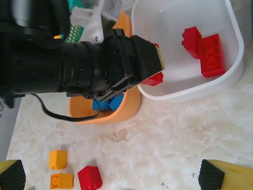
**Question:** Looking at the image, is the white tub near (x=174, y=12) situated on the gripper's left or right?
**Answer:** right

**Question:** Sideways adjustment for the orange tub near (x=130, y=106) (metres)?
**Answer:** right: 0.034 metres

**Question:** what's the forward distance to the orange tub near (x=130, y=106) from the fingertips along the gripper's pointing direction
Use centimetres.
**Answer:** 25.5 centimetres

